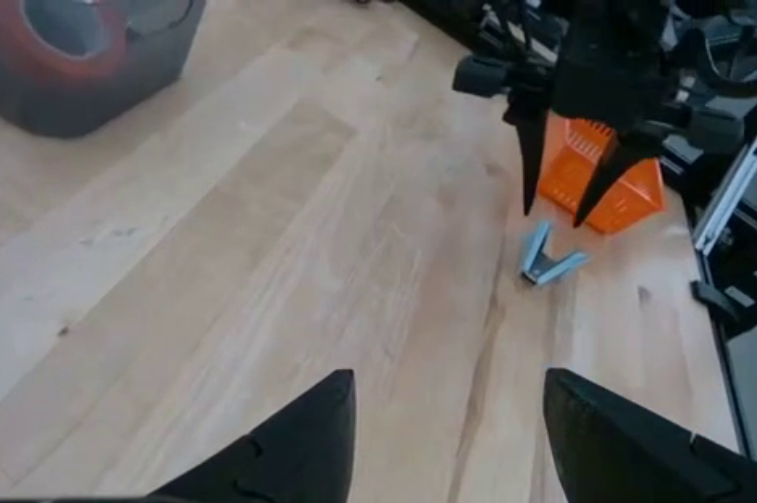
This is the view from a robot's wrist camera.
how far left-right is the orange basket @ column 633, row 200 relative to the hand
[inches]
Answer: Right: 7.6 inches
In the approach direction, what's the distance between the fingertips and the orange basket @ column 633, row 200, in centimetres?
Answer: 36.0 centimetres
